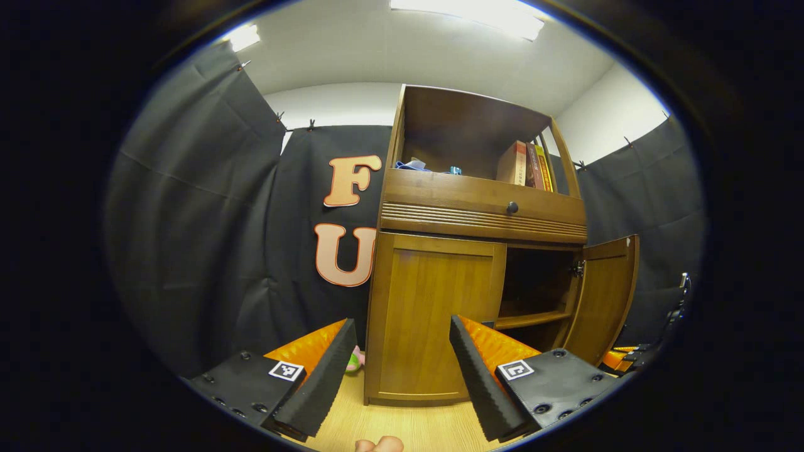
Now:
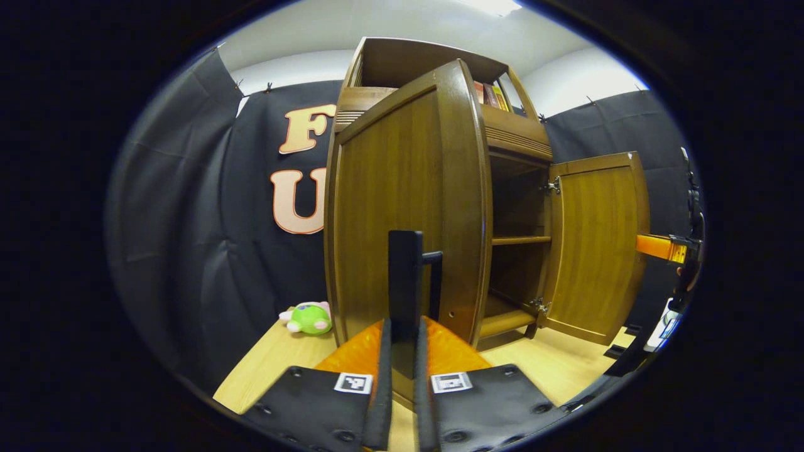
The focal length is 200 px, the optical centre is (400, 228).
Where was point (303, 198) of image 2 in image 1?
[345, 253]
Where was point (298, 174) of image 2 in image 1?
[341, 230]
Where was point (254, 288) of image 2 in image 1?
[288, 323]
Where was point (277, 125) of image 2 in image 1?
[322, 170]
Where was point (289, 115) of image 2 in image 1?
[333, 163]
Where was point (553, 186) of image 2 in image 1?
[580, 270]
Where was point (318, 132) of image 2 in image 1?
[361, 187]
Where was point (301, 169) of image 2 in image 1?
[344, 225]
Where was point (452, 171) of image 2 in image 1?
hidden
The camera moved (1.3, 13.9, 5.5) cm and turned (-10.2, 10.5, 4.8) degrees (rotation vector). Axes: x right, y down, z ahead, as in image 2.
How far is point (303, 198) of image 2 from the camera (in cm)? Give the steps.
Same point in image 1: (345, 253)
Lens distortion: too large to triangulate
Depth: about 76.6 cm
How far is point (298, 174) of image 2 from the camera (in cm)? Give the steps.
Same point in image 1: (341, 230)
Lens distortion: too large to triangulate
Depth: about 74.9 cm
